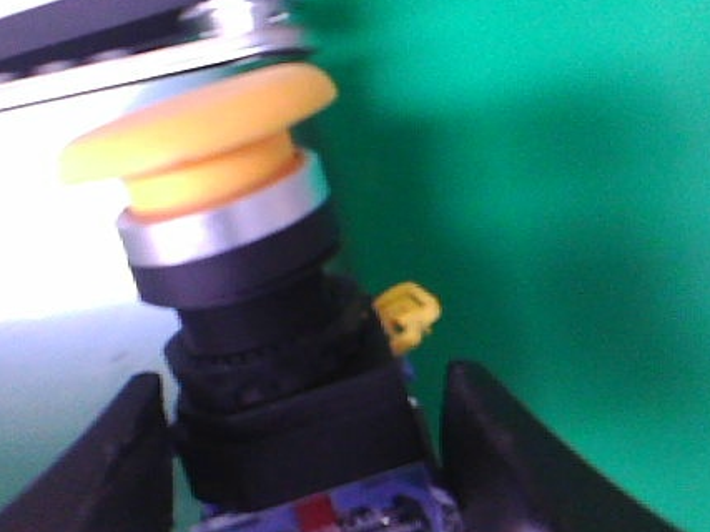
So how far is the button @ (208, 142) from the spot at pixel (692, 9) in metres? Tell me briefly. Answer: Estimated: 0.195 m.
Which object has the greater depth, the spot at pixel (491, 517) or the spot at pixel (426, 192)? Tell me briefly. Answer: Probably the spot at pixel (426, 192).
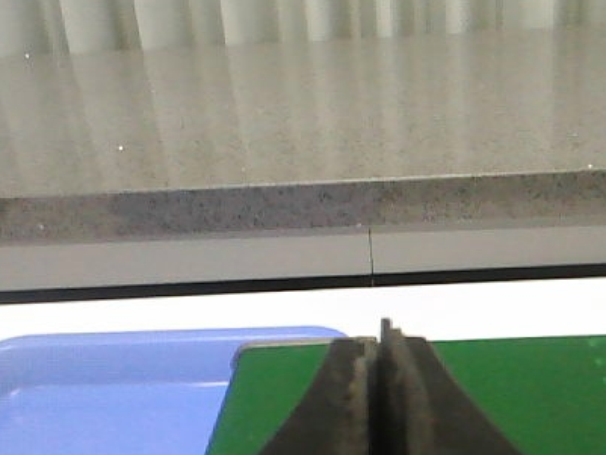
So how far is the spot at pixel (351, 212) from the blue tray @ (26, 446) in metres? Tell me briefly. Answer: Estimated: 0.271 m.
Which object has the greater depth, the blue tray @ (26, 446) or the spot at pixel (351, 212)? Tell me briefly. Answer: Probably the spot at pixel (351, 212).
